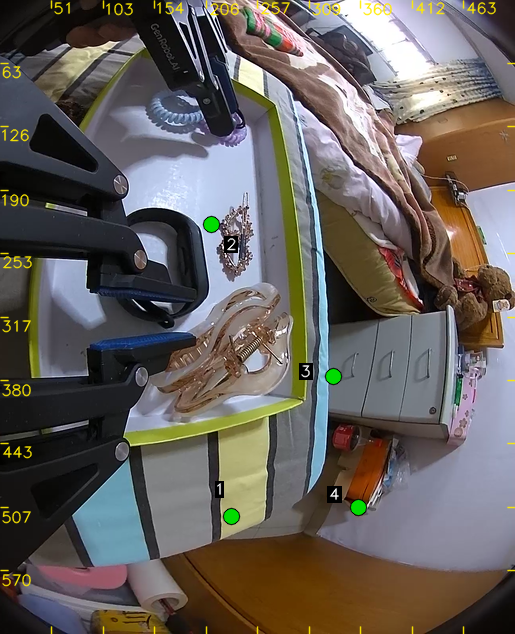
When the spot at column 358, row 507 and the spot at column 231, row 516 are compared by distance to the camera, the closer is the spot at column 231, row 516.
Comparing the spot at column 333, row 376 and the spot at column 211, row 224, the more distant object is the spot at column 333, row 376.
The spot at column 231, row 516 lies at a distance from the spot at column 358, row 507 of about 92cm.
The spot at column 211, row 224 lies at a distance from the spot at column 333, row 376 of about 86cm.
